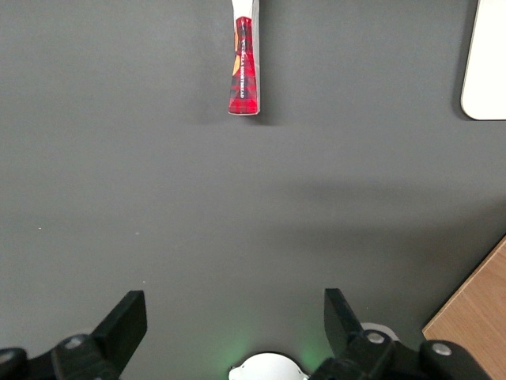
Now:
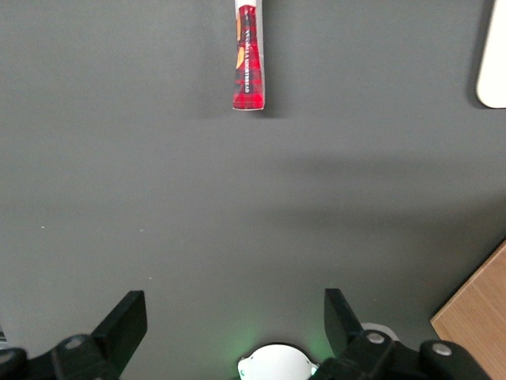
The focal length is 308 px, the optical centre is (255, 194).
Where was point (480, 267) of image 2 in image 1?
[470, 277]
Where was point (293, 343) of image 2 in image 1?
[285, 353]
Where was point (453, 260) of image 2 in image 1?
[443, 268]
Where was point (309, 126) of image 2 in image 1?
[302, 133]
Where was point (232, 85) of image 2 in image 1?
[229, 91]
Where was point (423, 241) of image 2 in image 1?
[413, 249]
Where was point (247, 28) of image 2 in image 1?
[243, 38]
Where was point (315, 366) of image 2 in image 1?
[307, 377]
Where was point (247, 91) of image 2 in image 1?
[242, 96]
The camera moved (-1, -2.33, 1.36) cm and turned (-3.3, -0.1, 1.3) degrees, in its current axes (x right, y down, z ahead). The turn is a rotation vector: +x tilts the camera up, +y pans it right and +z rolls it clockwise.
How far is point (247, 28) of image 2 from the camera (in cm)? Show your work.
In image 1: (243, 38)
Lens distortion: small
With the camera's turn undone = (243, 38) rotated by (3.3, 0.1, -1.3) degrees = (239, 15)
Disparity in y = 15 - 28 = -13 px
Pixels from centre = 15 - 194 = -179 px
Depth = (focal length * move down - pixels from centre * move ahead) / disparity = (308 * (-2.33) - (-179) * 1.36) / (-13) = (-717.64 - (-243.44)) / (-13) = -474.2 / (-13) = 36.5 cm
